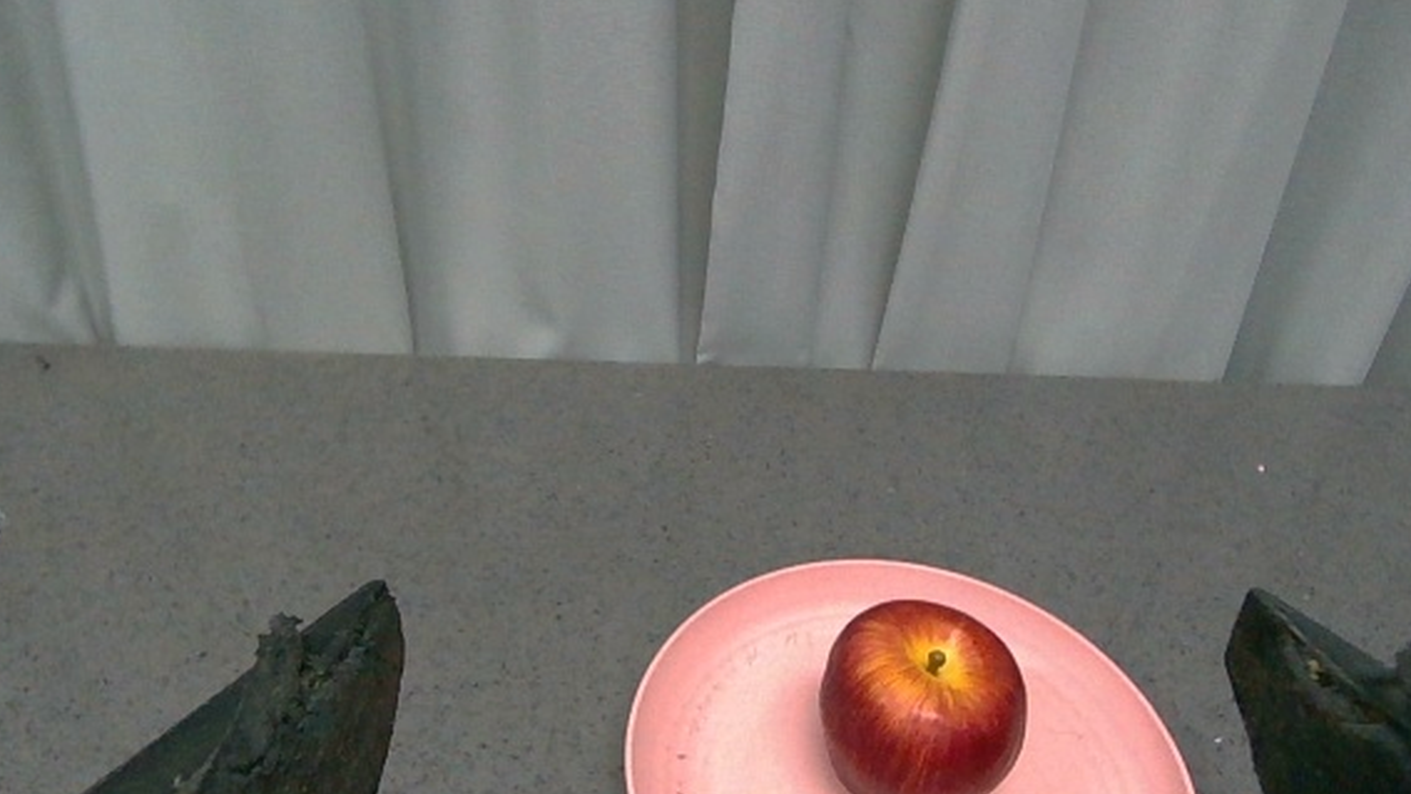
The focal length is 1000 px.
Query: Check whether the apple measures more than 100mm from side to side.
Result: nope
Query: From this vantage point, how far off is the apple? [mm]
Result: 358
